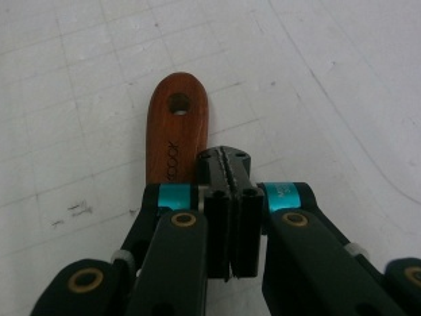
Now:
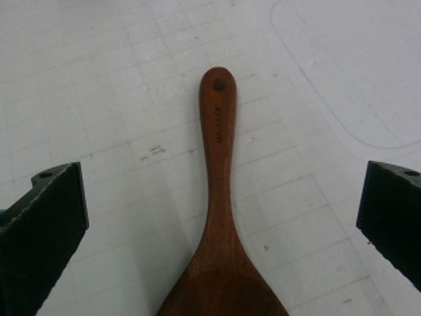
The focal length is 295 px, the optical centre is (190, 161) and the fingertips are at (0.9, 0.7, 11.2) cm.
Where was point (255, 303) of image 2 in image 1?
out of view
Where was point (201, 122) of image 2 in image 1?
[146, 166]
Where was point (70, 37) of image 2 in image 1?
out of view
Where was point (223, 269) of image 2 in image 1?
out of view
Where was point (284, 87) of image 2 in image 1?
[285, 103]
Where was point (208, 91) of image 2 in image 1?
[160, 114]
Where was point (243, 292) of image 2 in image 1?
out of view
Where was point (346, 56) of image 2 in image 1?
[384, 52]
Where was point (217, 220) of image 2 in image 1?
out of view
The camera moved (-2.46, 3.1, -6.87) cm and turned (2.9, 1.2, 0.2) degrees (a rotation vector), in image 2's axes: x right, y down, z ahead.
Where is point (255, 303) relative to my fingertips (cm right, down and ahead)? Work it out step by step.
Match in image 1: out of view, so can't triangulate
Depth by eye ≈ 13.4 cm
Right of the camera = (x - centre x) · depth / focal length = (255 - 190) · 13.4 / 295 = 3.0 cm
Down from the camera = (y - centre y) · depth / focal length = (303 - 161) · 13.4 / 295 = 6.5 cm
From the fingertips = (right, down, depth) - fingertips = (3.0, 6.5, 13.4) - (0.9, 0.7, 11.2) = (2.1, 5.8, 2.2) cm
Is that point where the fingertips would close? no
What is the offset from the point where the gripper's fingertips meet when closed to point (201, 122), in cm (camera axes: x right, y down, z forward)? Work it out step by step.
Match in image 1: (146, 166)
Lens distortion: small
Corrected for the turn = (146, 166) rotated by (-2.9, -1.2, -0.2) degrees = (140, 181)
Disparity in x = 140 - 201 = -61 px
Pixels from centre = 140 - 190 = -50 px
Depth = (focal length · move right - pixels from centre · move ahead) / disparity = (295 · (-2.46) - (-50) · (-6.87)) / (-61) = (-725.7 - 343.5) / (-61) = -1069.2 / (-61) = 17.5 cm
Right of the camera = (x - centre x) · depth / focal length = (201 - 190) · 17.5 / 295 = 0.7 cm
Down from the camera = (y - centre y) · depth / focal length = (122 - 161) · 17.5 / 295 = -2.3 cm
From the fingertips = (right, down, depth) - fingertips = (0.7, -2.3, 17.5) - (0.9, 0.7, 11.2) = (-0.2, -3.0, 6.3) cm
Is that point where the fingertips would close? no
